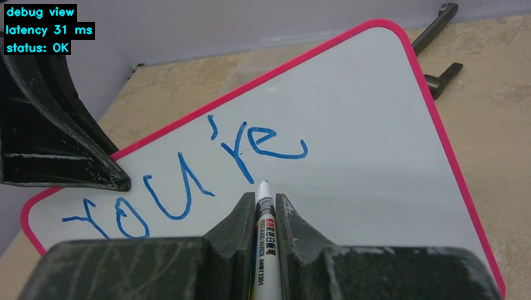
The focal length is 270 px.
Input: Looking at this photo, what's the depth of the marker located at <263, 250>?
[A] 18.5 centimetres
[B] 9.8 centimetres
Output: B
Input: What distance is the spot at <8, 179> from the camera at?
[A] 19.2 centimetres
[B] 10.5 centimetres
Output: A
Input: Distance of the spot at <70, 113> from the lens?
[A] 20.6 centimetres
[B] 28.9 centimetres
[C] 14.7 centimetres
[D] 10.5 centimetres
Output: A
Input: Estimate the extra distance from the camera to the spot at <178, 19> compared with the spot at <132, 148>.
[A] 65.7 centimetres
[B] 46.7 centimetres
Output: B
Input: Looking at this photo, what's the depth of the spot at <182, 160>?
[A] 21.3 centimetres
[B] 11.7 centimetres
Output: A
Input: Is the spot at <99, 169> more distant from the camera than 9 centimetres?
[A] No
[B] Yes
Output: B
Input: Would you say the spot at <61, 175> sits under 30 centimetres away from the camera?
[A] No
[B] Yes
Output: B
